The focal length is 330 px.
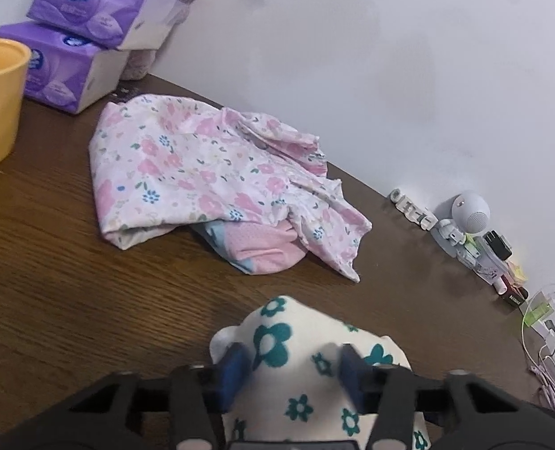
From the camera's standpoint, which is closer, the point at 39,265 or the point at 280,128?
the point at 39,265

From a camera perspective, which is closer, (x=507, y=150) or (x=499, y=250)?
(x=507, y=150)

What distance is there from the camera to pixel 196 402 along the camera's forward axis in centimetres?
7.5

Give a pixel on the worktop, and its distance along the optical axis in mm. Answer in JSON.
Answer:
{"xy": [25, 271], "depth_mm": 148}

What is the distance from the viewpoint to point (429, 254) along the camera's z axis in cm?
53.9

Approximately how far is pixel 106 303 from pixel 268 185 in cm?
16.2

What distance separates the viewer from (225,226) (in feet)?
0.734

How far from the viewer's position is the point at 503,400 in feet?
0.202

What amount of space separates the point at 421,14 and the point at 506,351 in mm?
597

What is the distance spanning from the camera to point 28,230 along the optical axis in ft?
0.547

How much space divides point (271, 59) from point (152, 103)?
279 millimetres

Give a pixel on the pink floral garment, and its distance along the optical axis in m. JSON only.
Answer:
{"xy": [221, 178], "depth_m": 0.262}

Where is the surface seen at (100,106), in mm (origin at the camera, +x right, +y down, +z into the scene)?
(-192, -136, 310)

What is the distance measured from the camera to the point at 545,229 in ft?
2.223

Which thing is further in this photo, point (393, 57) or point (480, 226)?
point (480, 226)

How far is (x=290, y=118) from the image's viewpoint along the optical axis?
1.766 ft

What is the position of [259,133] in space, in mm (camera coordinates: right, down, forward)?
(-18, -92, 323)

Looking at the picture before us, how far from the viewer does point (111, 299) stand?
0.170 m

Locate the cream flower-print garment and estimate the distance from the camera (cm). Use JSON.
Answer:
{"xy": [293, 378], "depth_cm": 13.3}

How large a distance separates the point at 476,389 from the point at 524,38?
66.3cm
